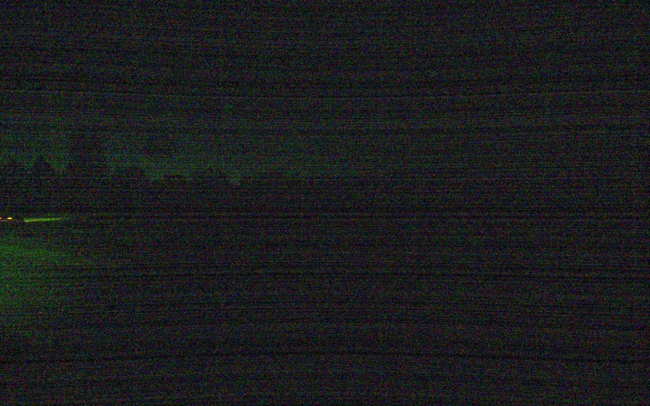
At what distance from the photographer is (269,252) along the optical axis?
12760 millimetres

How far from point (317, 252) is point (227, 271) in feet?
18.1

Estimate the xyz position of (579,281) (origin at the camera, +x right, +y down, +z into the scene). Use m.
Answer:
(5.79, 1.59, 7.58)

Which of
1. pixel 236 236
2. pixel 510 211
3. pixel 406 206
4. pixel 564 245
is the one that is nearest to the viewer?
pixel 564 245

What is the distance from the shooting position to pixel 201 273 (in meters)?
7.85

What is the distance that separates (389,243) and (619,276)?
318 inches

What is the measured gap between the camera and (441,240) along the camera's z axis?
16.6 metres

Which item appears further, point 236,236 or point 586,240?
point 236,236

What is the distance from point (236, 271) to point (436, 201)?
50.9 meters

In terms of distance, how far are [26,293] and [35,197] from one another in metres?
86.8

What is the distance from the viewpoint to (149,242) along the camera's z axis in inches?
689

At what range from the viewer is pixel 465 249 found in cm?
1271

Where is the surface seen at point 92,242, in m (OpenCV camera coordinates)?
(-12.00, 1.65, 17.12)

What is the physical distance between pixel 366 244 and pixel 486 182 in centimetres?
4886

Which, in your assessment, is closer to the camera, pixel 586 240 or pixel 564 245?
pixel 564 245

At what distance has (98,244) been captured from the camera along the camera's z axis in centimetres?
1585

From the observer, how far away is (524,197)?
45851mm

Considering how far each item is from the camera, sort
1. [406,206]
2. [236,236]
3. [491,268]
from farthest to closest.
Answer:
1. [406,206]
2. [236,236]
3. [491,268]

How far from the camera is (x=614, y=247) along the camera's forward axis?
493 inches

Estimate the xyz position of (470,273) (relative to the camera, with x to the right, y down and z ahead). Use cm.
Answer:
(357, 152, 821)

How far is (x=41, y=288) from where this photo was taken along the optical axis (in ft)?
22.1

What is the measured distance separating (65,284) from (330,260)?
22.7 feet

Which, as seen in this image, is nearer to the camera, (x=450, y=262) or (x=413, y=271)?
(x=413, y=271)
